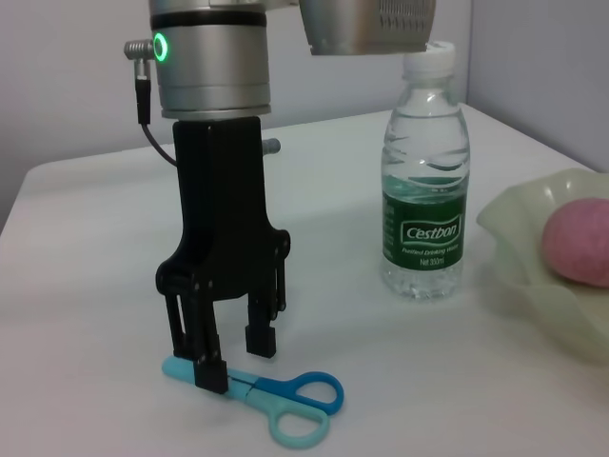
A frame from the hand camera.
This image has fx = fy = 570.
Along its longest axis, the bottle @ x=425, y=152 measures 6.8 in.
